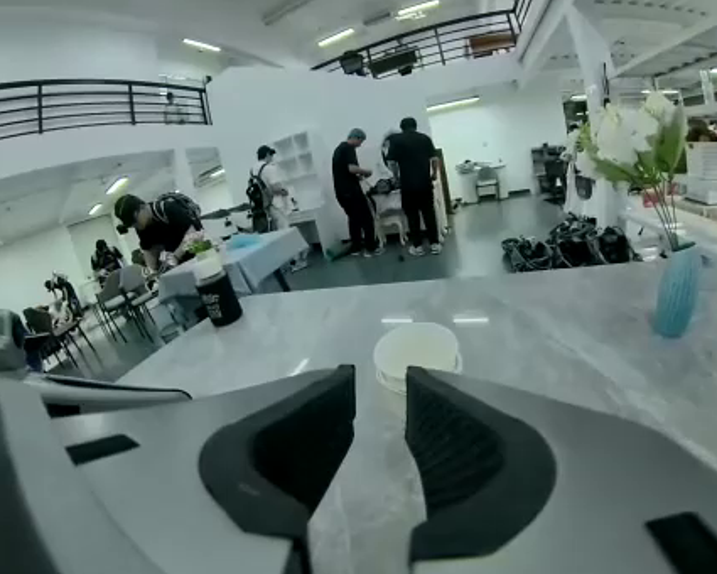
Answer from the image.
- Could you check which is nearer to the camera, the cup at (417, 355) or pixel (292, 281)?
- the cup at (417, 355)
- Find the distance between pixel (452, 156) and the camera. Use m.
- 4.588 m
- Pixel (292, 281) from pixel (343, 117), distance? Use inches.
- 95.1 in
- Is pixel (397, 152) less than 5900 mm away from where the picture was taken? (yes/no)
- yes
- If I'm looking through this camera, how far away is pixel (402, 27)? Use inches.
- 147.9 in
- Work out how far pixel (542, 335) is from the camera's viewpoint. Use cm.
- 31.0 cm
